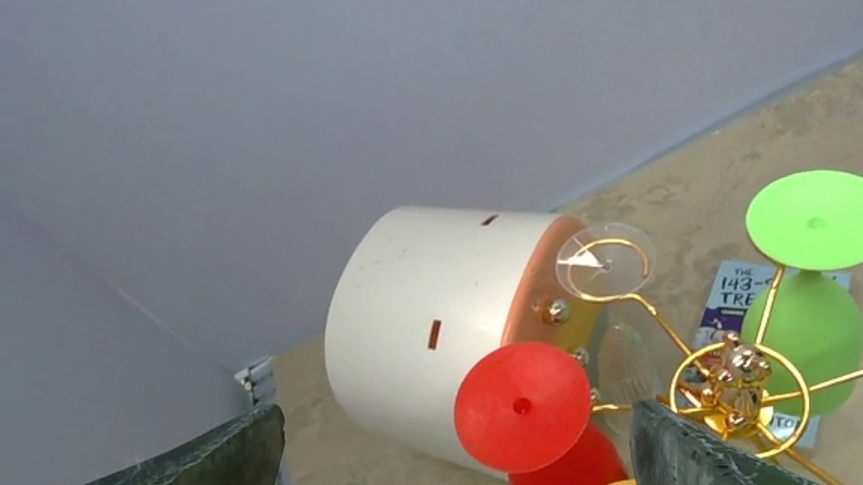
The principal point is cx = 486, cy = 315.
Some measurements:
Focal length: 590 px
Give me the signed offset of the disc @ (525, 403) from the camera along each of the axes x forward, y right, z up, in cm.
(31.6, 2.1, -4.8)

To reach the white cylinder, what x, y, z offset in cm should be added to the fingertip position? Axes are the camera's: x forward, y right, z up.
(30.3, -4.0, 3.7)

